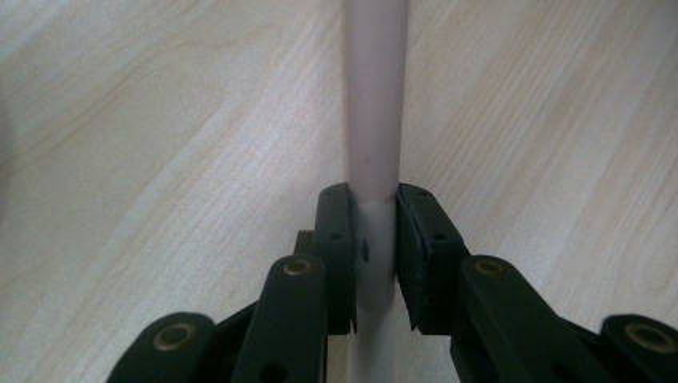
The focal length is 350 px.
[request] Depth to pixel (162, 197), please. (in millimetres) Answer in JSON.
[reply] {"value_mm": 105}
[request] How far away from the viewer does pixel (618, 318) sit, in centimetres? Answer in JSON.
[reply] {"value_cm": 5.8}
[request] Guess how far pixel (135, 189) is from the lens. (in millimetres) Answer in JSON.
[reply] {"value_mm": 105}
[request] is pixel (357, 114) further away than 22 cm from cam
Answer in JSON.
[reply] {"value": false}
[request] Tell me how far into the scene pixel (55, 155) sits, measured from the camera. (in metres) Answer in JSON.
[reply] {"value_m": 0.103}
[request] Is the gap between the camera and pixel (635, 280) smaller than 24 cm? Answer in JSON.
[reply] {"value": true}
